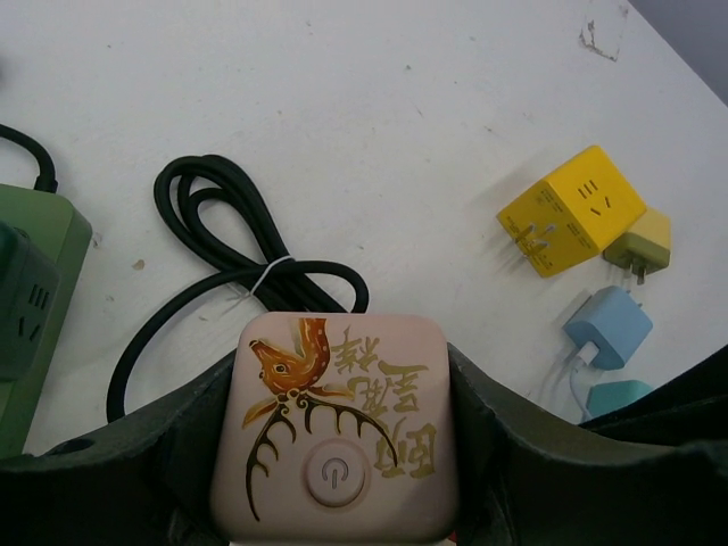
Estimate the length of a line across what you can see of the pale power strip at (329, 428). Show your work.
Real size ≈ 4.2 cm
Edges: (223, 428), (453, 428)
Apparent size = 453 - 223 = 230 px
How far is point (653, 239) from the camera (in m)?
0.330
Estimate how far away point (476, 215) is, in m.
0.324
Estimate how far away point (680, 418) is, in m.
0.149
